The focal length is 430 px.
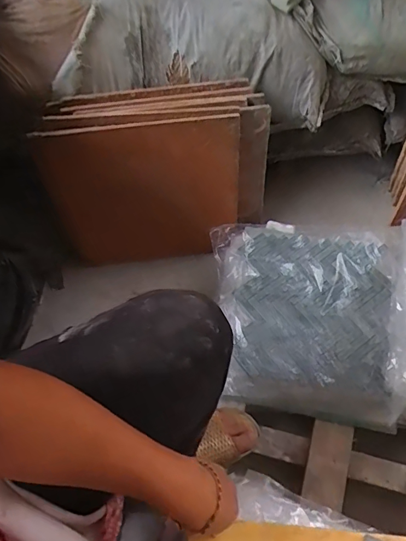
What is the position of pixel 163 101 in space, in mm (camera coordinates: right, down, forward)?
(-59, -254, 645)

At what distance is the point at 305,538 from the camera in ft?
1.438

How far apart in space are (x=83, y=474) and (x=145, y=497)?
0.185ft

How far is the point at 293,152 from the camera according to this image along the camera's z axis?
0.857 metres

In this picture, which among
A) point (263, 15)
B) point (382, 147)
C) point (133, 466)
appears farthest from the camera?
point (382, 147)

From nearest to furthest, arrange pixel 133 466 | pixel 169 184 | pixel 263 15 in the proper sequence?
1. pixel 133 466
2. pixel 263 15
3. pixel 169 184

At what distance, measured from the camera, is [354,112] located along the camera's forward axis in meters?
0.815

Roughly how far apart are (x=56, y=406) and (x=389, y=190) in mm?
855

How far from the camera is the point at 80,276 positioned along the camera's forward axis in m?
0.887

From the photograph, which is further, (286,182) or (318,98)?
(286,182)

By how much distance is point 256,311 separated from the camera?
74.0 centimetres

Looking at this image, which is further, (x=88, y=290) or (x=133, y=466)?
(x=88, y=290)

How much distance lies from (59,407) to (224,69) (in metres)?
0.555

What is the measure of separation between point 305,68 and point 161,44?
23.6cm

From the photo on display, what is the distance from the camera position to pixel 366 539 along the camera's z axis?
0.436m

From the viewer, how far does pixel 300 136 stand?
0.816 meters

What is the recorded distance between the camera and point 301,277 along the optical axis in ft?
2.458

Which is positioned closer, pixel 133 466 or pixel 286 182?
pixel 133 466

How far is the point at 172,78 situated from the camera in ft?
2.132

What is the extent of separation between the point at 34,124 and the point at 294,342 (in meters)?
0.519

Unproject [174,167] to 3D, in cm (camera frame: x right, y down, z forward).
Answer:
(-4.8, -17.7, 73.4)

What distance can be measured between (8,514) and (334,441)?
0.544m

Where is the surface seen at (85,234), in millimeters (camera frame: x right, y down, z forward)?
(-235, -73, 852)
